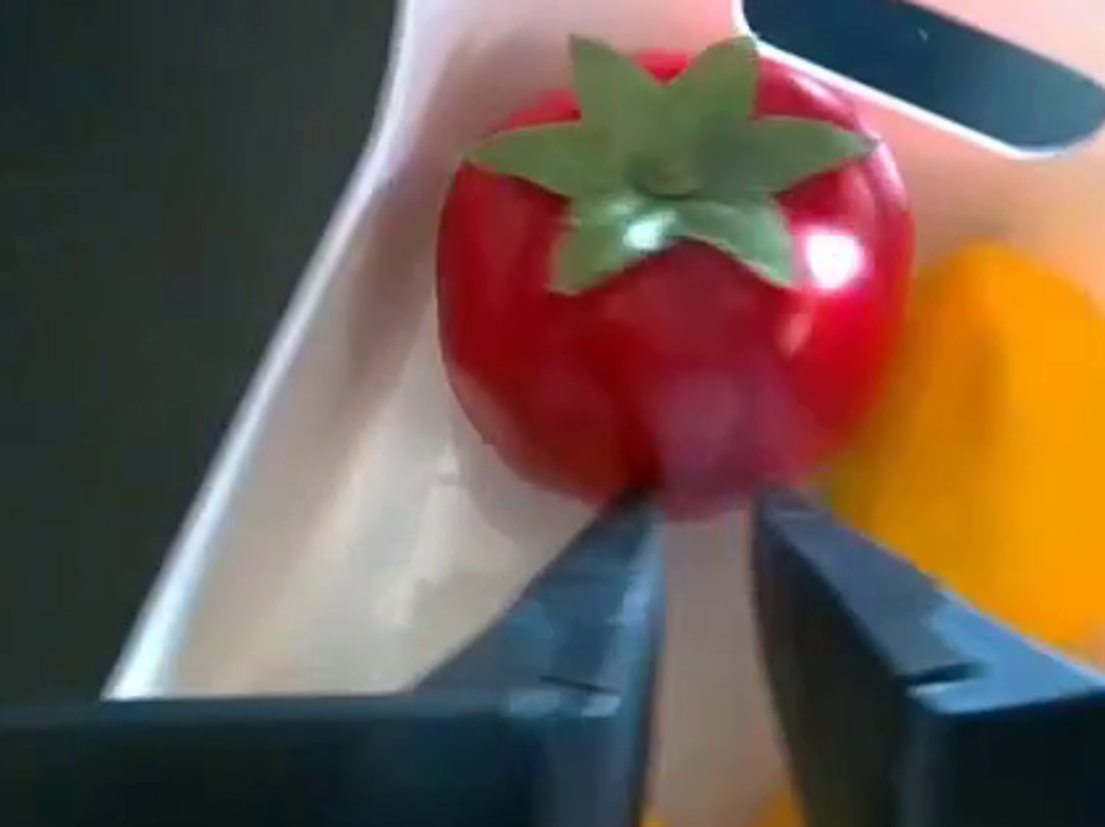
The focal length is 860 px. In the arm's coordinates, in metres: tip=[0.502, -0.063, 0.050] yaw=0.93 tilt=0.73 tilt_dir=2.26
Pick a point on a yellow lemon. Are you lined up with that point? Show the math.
Yellow lemon: at (1004, 454)
Going straight down, the gripper lands at: (716, 518)
Gap right in the image ≈ 0.050 m
Gap up in the image ≈ 0.013 m
Image right, in the arm's axes = (cos(yaw), sin(yaw)) = (cos(0.93), sin(0.93)) = (0.598, 0.802)
Image up, in the arm's axes = (-sin(yaw), cos(yaw)) = (-0.802, 0.598)
Move = gap right × image right + gap up × image up = 0.050 × (0.598, 0.802) + 0.013 × (-0.802, 0.598) = (0.019, 0.048) m
New position = tip + move = (0.502, -0.063) + (0.019, 0.048) = (0.521, -0.015) m
Length of the move = √(0.019² + 0.048²) = 0.052 m
Lined up (within 0.02 m)? 0.052 ≥ 0.02, so no
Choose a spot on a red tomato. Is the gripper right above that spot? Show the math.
Red tomato: at (676, 270)
Going straight down, the gripper lands at: (716, 518)
Gap right in the image ≈ -0.009 m
Gap up in the image ≈ 0.027 m
Image right, in the arm's axes = (cos(yaw), sin(yaw)) = (cos(0.93), sin(0.93)) = (0.598, 0.802)
Image up, in the arm's axes = (-sin(yaw), cos(yaw)) = (-0.802, 0.598)
Move = gap right × image right + gap up × image up = -0.009 × (0.598, 0.802) + 0.027 × (-0.802, 0.598) = (-0.027, 0.009) m
New position = tip + move = (0.502, -0.063) + (-0.027, 0.009) = (0.475, -0.054) m
Length of the move = √((-0.027)² + 0.009²) = 0.028 m
Lined up (within 0.02 m)? 0.028 ≥ 0.02, so no
